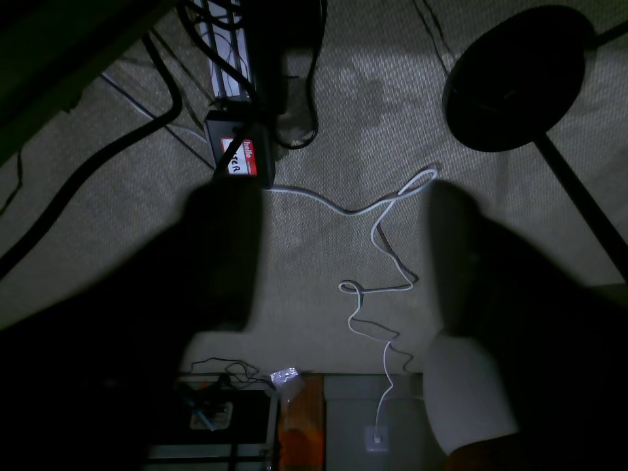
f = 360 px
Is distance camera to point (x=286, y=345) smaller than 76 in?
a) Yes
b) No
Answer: a)
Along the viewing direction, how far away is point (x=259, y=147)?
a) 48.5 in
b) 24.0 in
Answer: b)
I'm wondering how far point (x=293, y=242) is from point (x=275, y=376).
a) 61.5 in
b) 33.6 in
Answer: b)
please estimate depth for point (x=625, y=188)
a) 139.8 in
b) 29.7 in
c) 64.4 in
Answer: b)
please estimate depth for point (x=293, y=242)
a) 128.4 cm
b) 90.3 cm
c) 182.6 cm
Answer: b)
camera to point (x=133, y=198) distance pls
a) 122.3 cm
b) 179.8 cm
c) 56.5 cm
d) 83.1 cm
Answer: d)
